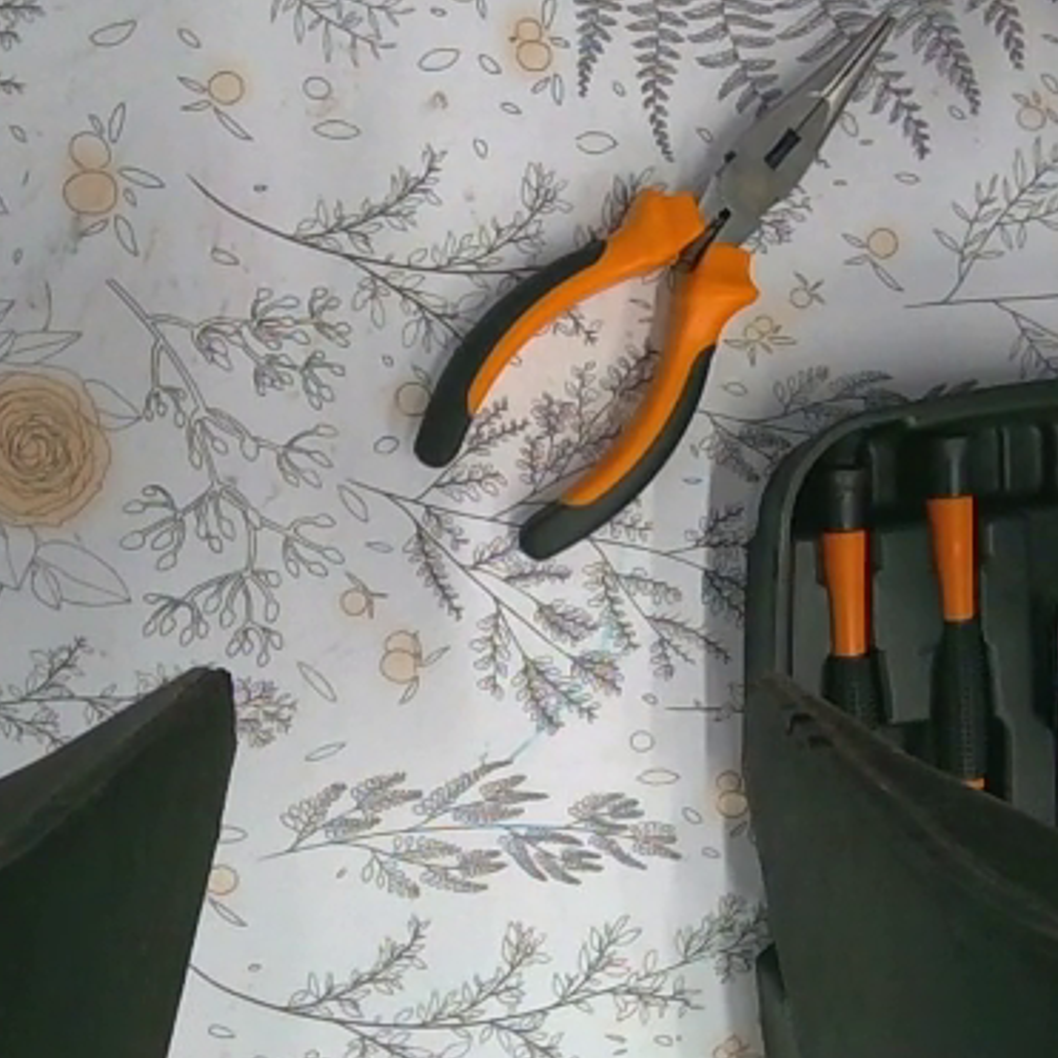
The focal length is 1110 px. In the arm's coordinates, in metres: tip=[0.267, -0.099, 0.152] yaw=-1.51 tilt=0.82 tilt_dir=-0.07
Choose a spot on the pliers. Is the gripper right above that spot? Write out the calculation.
Pliers: pixel (688, 363)
Where the gripper would land: (414, 590)
Offset right in the image ≈ 0.068 m
Offset up in the image ≈ 0.058 m
Image right, in the arm's axes = (cos(yaw), sin(yaw)) = (cos(-1.51), sin(-1.51)) = (0.061, -0.998)
Image up, in the arm's axes = (-sin(yaw), cos(yaw)) = (0.998, 0.061)
Move = offset right · image right + offset up · image up = 0.068 · (0.061, -0.998) + 0.058 · (0.998, 0.061) = (0.062, -0.064) m
New position = tip + move = (0.267, -0.099) + (0.062, -0.064) = (0.329, -0.163) m
Distance to move = √(0.062² + (-0.064)²) = 0.089 m
Lined up (within 0.02 m)? 0.089 ≥ 0.02, so no
